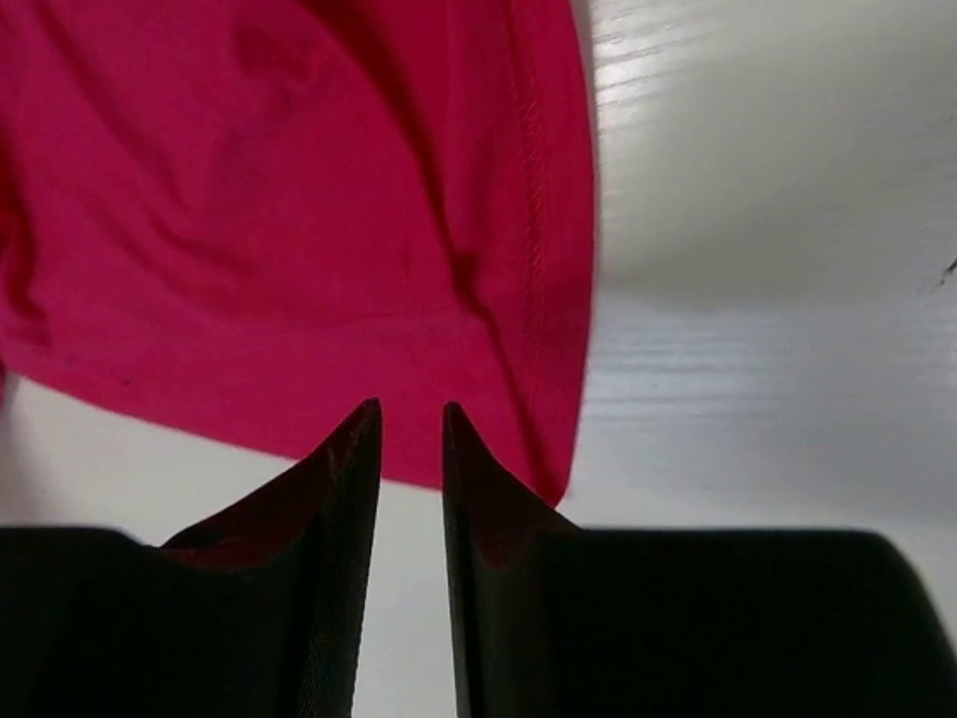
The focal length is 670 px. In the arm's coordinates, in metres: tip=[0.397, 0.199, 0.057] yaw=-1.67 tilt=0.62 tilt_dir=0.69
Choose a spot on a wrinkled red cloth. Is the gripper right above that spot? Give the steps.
Wrinkled red cloth: at (229, 184)
Spot straight below the gripper: (481, 344)
Offset right in the picture ≈ -0.080 m
Offset up in the picture ≈ 0.036 m
Picture right, in the arm's axes = (cos(yaw), sin(yaw)) = (cos(-1.67), sin(-1.67)) = (-0.099, -0.995)
Picture up, in the arm's axes = (-sin(yaw), cos(yaw)) = (0.995, -0.099)
Move = offset right × picture right + offset up × picture up = -0.080 × (-0.099, -0.995) + 0.036 × (0.995, -0.099) = (0.044, 0.076) m
New position = tip + move = (0.397, 0.199) + (0.044, 0.076) = (0.441, 0.275) m
Distance to move = √(0.044² + 0.076²) = 0.088 m
Lined up (within 0.02 m)? 0.088 ≥ 0.02, so no
